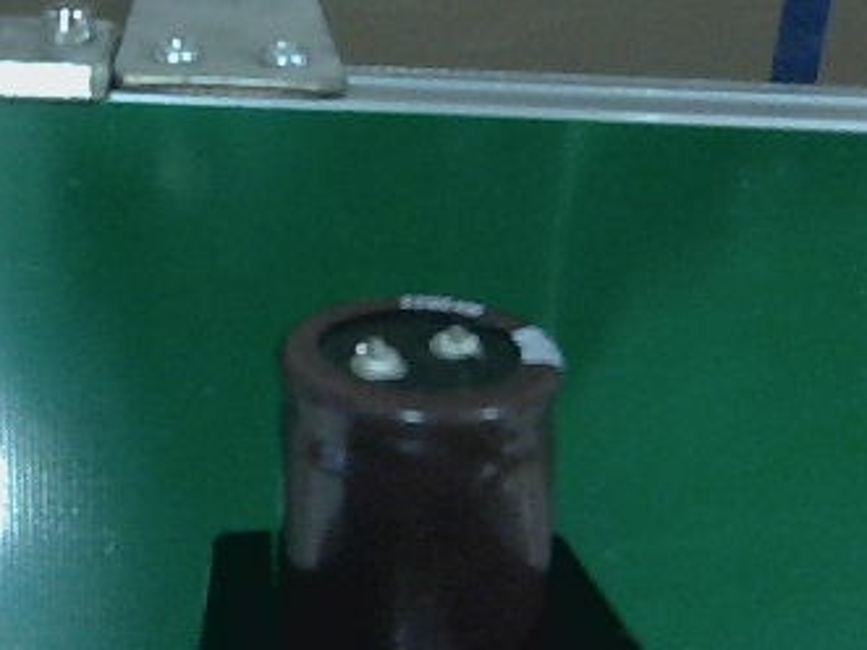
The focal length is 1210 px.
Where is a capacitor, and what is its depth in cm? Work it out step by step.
Pixel: (415, 541)
Edges: (282, 544), (549, 550)
Span in the image = √((549 − 282)² + (550 − 544)²) = 267 px
Physical span ≈ 3.0 cm
Depth = focal length × physical span / span in the image = 1210 × 3.0 / 267 = 13.6 cm
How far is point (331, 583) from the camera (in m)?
0.135
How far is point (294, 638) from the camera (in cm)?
14.0
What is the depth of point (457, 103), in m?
0.177
